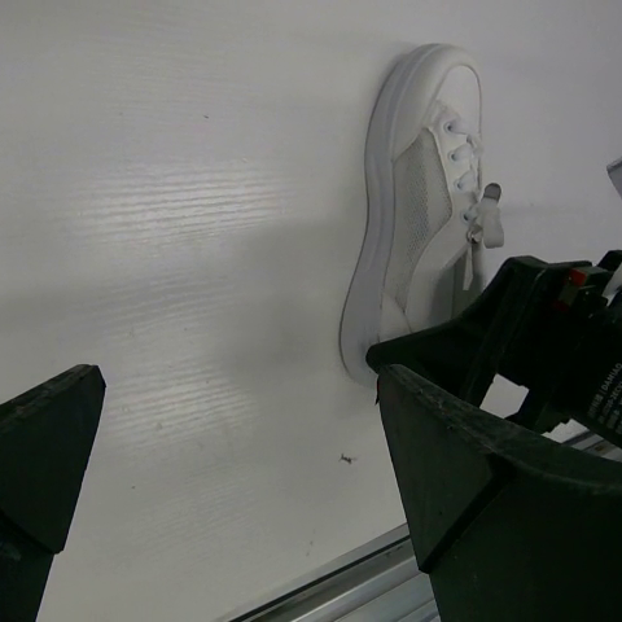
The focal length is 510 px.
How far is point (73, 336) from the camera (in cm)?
26.1
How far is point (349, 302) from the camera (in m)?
0.351
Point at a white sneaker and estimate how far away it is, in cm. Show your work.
Location: (432, 217)
Edges: (369, 210), (501, 228)
Apparent span = √((501 − 369)² + (228 − 210)²) = 133 px
Physical span ≈ 8.8 cm
Depth = focal length × physical span ÷ apparent span = 510 × 8.8 ÷ 133 = 33.7 cm
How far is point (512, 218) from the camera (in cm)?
44.3
